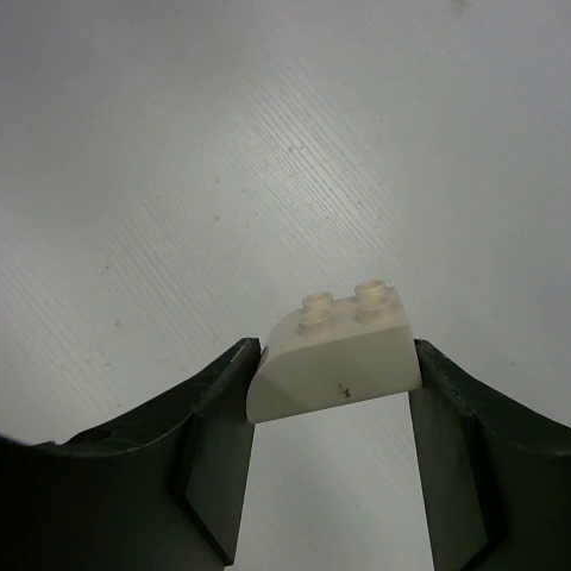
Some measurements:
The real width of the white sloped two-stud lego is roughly 4.0 centimetres.
